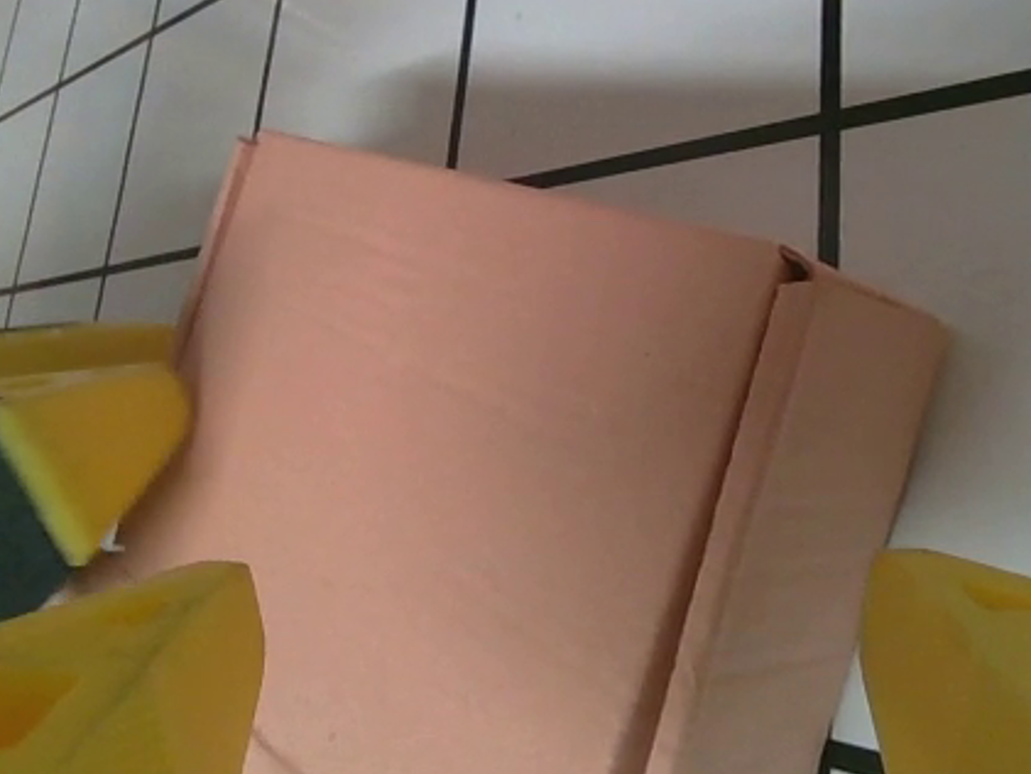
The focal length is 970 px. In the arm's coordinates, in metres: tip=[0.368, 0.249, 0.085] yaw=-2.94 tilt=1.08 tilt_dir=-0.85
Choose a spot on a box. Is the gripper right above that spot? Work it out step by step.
Box: pixel (549, 461)
Going straight down, the gripper lands at: (722, 614)
Offset right in the image ≈ -0.023 m
Offset up in the image ≈ 0.021 m
Image right, in the arm's axes = (cos(yaw), sin(yaw)) = (cos(-2.94), sin(-2.94)) = (-0.980, -0.200)
Image up, in the arm's axes = (-sin(yaw), cos(yaw)) = (0.200, -0.980)
Move = offset right × image right + offset up × image up = -0.023 × (-0.980, -0.200) + 0.021 × (0.200, -0.980) = (0.027, -0.016) m
Goal = tip + move = (0.368, 0.249) + (0.027, -0.016) = (0.395, 0.233) m
Distance to move = √(0.027² + (-0.016)²) = 0.031 m
Lined up (within 0.02 m)? 0.031 ≥ 0.02, so no
